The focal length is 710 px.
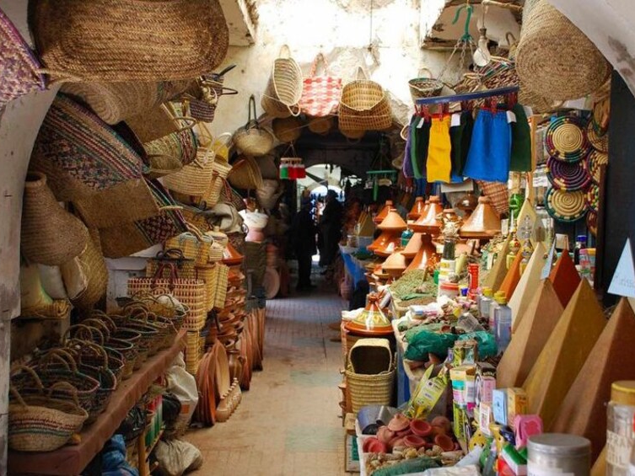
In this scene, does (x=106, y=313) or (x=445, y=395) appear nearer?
(x=445, y=395)

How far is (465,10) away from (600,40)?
10.5ft

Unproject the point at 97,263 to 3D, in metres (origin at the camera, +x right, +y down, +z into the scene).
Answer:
(-0.98, 0.11, 3.19)

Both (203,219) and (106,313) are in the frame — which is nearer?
(106,313)

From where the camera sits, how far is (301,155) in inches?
576

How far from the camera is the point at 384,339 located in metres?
5.04

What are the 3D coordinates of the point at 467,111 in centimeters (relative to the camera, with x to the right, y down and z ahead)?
(89, -75, 417)

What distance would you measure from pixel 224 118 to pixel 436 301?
3.44 meters

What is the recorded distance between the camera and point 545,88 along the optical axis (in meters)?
2.89

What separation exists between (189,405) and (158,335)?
1.72 metres

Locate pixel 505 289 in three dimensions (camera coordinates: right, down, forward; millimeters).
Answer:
(891, 244, 3342)

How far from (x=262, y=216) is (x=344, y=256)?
5.05ft

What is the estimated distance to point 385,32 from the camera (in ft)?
23.2

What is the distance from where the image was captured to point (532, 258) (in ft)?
9.17

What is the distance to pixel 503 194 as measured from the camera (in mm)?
5205

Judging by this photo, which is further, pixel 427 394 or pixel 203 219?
pixel 203 219

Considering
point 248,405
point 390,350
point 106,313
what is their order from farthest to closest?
point 248,405 > point 390,350 > point 106,313

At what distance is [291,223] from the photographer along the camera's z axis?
15.0 m

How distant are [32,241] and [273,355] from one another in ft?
20.1

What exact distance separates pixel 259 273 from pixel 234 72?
3.94 meters

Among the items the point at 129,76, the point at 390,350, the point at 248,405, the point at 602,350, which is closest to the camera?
the point at 602,350

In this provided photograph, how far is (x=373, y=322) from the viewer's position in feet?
17.2

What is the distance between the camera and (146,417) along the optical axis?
12.1 feet
